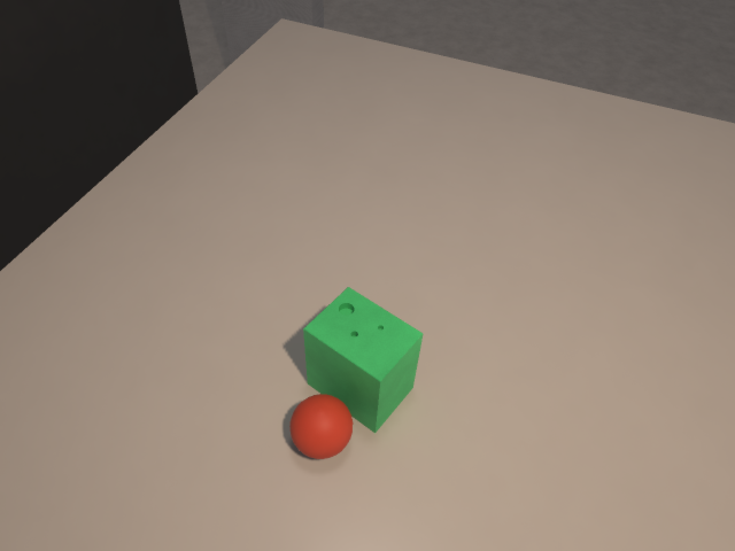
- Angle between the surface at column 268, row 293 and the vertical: 90 deg
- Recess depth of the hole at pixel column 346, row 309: 0.6 centimetres
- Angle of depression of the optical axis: 49 deg
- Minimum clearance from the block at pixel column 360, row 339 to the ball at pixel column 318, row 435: 0.6 centimetres
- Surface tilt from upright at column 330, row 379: 0 deg
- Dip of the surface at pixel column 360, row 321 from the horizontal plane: 0 deg
